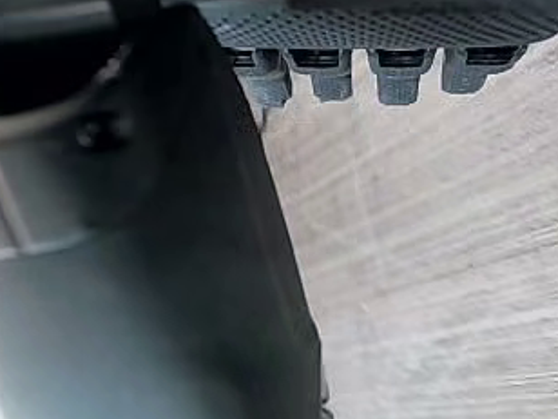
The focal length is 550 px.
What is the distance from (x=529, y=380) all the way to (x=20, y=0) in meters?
0.79

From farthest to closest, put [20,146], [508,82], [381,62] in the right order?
[508,82], [381,62], [20,146]

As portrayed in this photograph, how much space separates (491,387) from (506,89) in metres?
0.42

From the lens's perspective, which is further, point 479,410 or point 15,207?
point 479,410

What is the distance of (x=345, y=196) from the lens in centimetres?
98.6

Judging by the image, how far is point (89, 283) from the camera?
0.06 metres

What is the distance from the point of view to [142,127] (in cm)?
5.4

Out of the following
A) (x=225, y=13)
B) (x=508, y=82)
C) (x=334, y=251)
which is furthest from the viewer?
(x=334, y=251)

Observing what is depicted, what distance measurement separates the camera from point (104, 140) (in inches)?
2.04

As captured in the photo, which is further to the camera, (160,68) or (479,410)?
(479,410)

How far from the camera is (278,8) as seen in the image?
0.07 meters

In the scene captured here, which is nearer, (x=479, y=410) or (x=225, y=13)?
(x=225, y=13)

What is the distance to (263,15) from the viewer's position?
0.251 feet

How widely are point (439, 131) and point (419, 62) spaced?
27.93 inches

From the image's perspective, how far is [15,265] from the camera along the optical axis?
0.05 meters

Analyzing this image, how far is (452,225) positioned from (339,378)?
0.43 meters

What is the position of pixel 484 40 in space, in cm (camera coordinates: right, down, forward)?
(3.5, -2.8, 8.8)

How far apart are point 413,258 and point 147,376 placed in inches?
32.98

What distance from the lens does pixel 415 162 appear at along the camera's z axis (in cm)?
83.5

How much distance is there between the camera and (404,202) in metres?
0.86

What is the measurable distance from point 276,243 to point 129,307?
0.02m

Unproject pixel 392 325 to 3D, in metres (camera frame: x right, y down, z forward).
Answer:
(0.192, 0.199, 0.920)

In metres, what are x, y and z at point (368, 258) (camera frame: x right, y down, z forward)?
(0.156, 0.087, 0.951)
